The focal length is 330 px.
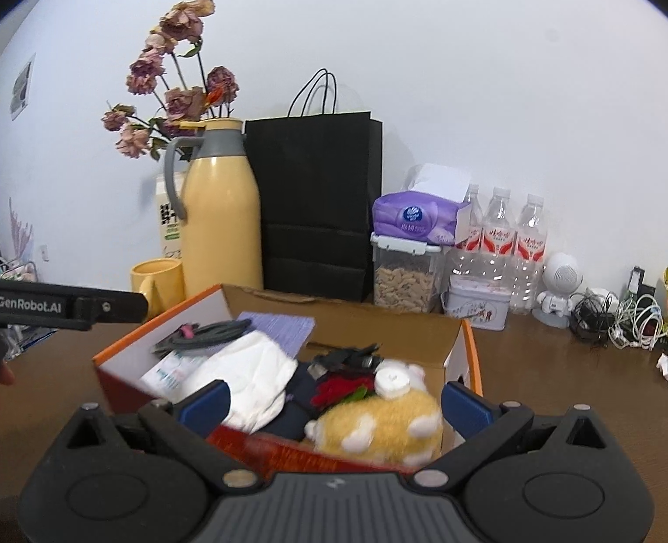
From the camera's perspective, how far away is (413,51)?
516 mm

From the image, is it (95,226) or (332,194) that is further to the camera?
(95,226)

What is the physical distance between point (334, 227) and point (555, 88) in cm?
52.1

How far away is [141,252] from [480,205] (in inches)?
36.47

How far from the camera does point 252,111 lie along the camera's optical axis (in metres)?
0.653

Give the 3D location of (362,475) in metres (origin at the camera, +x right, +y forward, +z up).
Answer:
(0.006, 0.054, -0.039)

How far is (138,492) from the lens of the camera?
4.1 cm

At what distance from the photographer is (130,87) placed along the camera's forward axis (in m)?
0.503

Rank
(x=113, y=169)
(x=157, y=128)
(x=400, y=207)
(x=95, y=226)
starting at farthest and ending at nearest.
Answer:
(x=95, y=226) > (x=113, y=169) > (x=157, y=128) > (x=400, y=207)

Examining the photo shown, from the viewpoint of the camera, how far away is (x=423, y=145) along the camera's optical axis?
0.567 m

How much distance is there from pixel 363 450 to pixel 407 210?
1.186ft

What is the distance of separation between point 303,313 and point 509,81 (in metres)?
0.561

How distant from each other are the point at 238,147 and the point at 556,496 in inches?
21.09

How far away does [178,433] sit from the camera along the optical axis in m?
0.067

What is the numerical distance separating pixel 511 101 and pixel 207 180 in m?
0.552

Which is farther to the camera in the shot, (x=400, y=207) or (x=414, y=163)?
(x=414, y=163)

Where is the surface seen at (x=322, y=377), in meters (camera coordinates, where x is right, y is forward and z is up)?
(-0.009, 0.256, -0.086)

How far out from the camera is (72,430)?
2.26 inches

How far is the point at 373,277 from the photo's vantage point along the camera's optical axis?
577mm

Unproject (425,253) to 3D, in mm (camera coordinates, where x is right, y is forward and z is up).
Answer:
(137, 475, 28)

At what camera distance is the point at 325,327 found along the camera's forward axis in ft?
1.332

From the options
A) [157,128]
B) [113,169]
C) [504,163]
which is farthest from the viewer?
[113,169]

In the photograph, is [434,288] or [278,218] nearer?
[434,288]
